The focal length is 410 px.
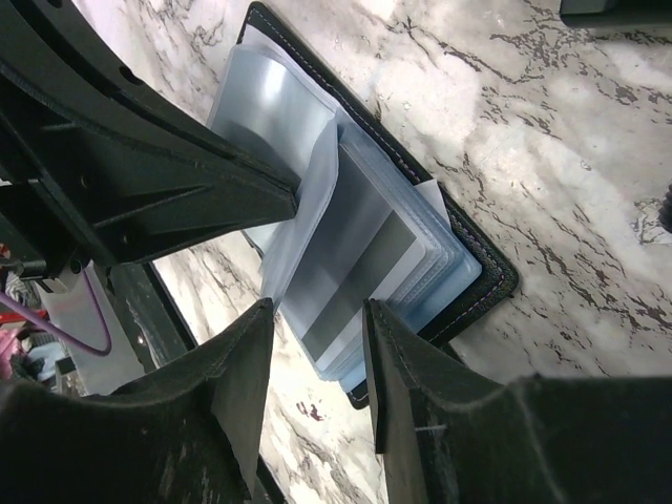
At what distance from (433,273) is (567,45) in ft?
0.240

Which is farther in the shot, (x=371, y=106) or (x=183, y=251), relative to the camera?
(x=183, y=251)

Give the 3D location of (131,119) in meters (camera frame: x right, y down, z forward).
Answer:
(-0.073, -0.048, 0.143)

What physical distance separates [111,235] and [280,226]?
2.83 inches

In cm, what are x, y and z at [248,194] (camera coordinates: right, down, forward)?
(-3.7, -2.4, 16.7)

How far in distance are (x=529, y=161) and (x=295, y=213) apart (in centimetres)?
9.5

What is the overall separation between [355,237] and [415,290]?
0.099ft

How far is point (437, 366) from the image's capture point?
8.6 centimetres

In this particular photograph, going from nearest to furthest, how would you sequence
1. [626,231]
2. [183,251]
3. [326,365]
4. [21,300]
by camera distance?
[626,231] < [326,365] < [183,251] < [21,300]

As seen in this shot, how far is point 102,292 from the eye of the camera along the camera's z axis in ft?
1.599

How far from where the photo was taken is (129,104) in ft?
0.498

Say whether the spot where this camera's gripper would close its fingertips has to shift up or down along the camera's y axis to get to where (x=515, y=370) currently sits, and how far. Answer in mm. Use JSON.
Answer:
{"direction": "down", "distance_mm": 19}

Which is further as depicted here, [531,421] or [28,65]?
[28,65]

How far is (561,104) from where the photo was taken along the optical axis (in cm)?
10.8

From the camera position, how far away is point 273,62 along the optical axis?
0.171 m

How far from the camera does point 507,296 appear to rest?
13.2cm

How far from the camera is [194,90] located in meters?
0.236

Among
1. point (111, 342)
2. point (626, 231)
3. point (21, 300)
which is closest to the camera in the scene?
point (626, 231)

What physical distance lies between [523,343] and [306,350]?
95 mm

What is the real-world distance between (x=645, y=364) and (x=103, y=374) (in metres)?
0.675

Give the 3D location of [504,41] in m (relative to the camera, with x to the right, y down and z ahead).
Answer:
(0.046, -0.060, 0.114)

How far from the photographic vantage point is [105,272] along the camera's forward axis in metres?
0.450

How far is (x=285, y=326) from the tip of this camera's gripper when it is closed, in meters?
0.086

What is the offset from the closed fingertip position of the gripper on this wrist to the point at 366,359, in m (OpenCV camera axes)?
(0.016, 0.019, 0.001)

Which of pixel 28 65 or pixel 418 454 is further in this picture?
pixel 28 65

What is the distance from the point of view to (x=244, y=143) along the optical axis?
194 mm

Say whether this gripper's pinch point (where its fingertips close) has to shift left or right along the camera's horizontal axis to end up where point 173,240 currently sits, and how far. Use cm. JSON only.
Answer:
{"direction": "left", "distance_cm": 6.5}
